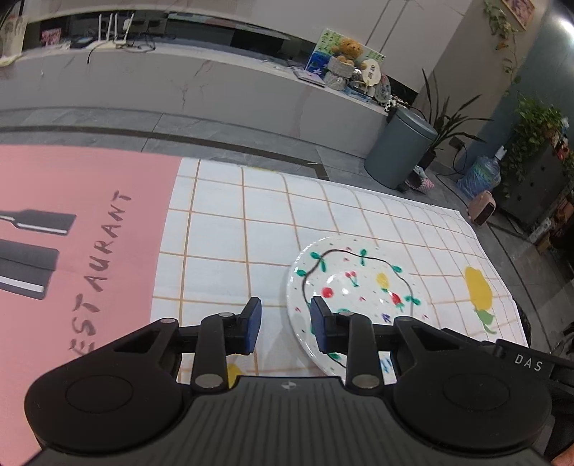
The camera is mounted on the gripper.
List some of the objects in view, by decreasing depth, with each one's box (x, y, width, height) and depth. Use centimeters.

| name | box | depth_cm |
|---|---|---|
| green potted plant | [419, 70, 72, 99] | 131.2 |
| gray trash can | [364, 108, 73, 81] | 113.1 |
| brown teddy bear | [331, 37, 35, 33] | 108.7 |
| white patterned plate | [287, 236, 142, 148] | 23.1 |

